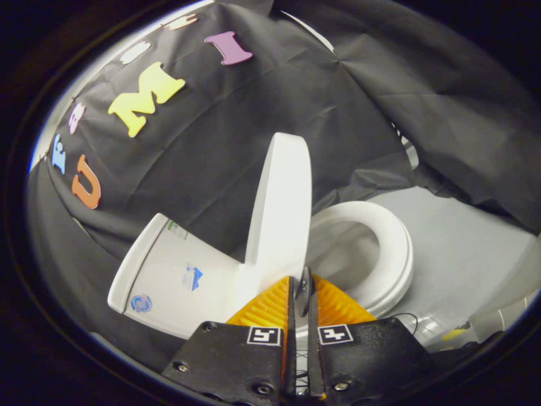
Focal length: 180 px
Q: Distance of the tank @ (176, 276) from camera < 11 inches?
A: nope
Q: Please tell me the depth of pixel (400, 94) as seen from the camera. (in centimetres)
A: about 39.4 centimetres
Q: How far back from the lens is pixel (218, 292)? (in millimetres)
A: about 430 millimetres
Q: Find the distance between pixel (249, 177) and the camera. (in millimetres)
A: about 972 millimetres
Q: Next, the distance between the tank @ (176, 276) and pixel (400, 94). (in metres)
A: about 0.941 metres
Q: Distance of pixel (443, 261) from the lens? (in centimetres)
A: about 37.6 centimetres
